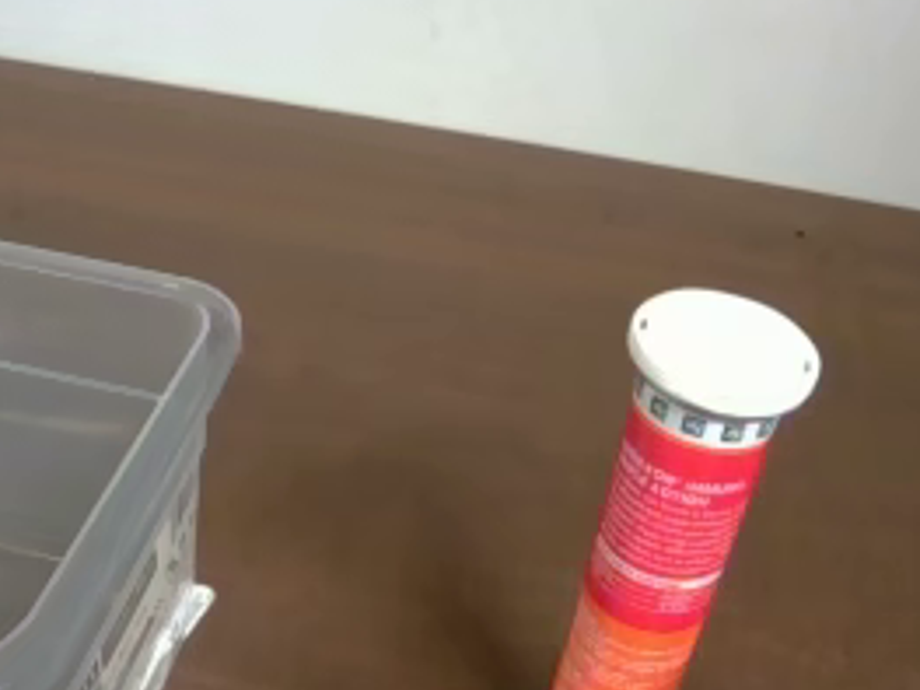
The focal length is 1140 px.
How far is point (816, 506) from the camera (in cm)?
39.3
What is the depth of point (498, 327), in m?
0.463
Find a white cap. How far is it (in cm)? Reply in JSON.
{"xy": [725, 352], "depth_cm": 20.8}
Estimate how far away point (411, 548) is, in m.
0.355
